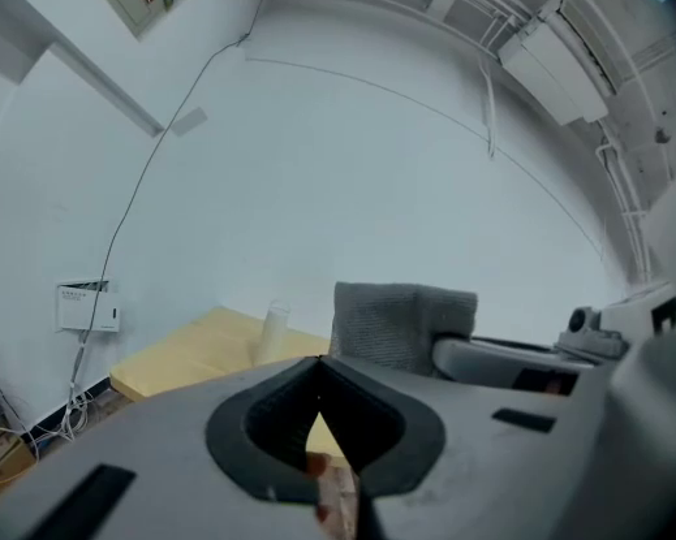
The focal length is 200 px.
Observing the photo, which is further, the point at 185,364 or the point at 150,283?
the point at 150,283

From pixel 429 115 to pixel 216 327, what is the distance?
4.926 ft

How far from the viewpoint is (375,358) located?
0.439ft

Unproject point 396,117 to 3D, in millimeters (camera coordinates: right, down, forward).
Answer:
(338, -816, 881)

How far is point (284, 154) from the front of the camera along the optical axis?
0.801 metres

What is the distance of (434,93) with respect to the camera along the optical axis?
91.1 cm

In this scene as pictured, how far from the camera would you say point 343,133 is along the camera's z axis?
0.840 m

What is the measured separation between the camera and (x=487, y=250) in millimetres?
1012

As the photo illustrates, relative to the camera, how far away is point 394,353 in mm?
135

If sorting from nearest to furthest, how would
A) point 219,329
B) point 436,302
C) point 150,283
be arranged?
point 436,302 < point 219,329 < point 150,283

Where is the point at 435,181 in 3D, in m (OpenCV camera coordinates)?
(0.523, -0.457, 0.934)

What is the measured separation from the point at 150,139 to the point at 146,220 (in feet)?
1.341

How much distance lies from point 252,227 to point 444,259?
0.955 metres

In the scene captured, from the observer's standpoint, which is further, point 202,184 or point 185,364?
point 202,184

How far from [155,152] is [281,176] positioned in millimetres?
735

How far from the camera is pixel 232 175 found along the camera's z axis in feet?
2.521

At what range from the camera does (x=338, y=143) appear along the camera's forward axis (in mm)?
840

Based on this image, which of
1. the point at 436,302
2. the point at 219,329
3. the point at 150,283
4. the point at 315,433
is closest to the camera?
the point at 436,302

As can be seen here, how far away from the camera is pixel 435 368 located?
0.422 feet

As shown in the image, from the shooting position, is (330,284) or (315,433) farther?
(330,284)

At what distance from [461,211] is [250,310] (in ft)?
3.902

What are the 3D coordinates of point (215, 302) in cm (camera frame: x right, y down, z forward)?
(-55.7, 15.8, 79.6)

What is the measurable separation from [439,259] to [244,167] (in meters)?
1.057
